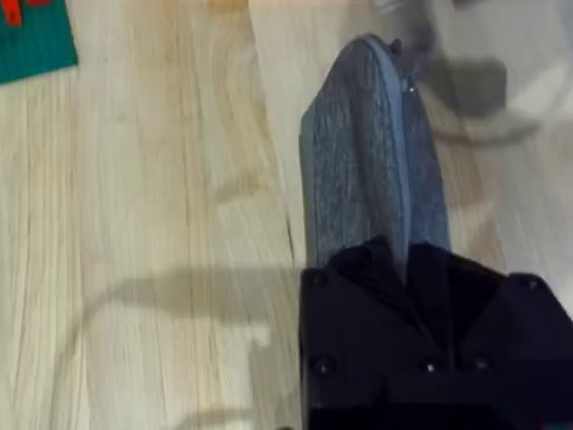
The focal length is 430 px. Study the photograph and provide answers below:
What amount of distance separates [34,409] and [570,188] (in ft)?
1.229

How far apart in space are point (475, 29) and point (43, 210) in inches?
13.27

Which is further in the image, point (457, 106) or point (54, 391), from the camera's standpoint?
point (457, 106)

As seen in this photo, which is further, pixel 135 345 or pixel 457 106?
pixel 457 106

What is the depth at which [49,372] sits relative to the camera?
0.269 m

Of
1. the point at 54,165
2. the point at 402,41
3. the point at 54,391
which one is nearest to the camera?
the point at 54,391

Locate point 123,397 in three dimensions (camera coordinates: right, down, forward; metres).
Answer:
(-0.100, 0.111, 0.265)

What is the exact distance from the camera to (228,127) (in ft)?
1.013

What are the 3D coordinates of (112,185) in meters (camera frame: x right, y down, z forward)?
(-0.119, -0.020, 0.298)

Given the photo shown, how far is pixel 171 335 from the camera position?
274 millimetres

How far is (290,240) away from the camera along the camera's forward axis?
289 mm

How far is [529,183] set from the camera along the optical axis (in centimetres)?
29.7

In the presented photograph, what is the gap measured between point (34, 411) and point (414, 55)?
0.348 metres

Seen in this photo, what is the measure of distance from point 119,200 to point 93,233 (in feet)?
0.091

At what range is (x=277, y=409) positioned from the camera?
0.864ft

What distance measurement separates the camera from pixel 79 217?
0.962 ft

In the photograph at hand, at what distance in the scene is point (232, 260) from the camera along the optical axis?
0.285m
